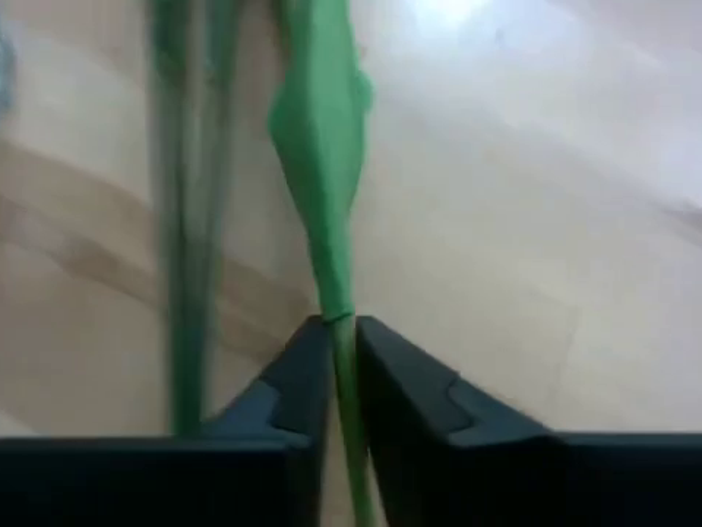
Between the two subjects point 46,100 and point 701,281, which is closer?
point 46,100

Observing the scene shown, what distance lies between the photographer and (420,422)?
6.8 centimetres

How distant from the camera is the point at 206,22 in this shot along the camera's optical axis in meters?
0.14

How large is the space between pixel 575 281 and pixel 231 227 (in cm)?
9.9

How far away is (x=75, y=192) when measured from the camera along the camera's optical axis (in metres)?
0.12

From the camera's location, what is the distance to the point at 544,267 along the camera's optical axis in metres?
0.14

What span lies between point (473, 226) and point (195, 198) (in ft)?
0.26

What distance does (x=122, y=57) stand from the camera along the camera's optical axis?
13.2 cm

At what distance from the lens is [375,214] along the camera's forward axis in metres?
0.14

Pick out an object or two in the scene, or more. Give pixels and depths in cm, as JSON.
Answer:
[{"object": "green stem", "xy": [323, 161], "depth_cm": 10.8}]

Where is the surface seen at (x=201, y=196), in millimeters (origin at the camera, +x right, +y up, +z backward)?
(-41, 18, -127)

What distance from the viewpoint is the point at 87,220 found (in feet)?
0.40

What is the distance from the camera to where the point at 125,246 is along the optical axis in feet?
0.40

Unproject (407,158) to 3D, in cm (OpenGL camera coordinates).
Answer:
(1.6, 3.1, -14.3)

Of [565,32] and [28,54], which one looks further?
[565,32]

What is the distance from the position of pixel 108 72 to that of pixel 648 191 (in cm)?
16.7

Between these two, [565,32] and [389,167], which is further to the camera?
[565,32]

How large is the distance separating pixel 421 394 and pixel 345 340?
0.03 metres
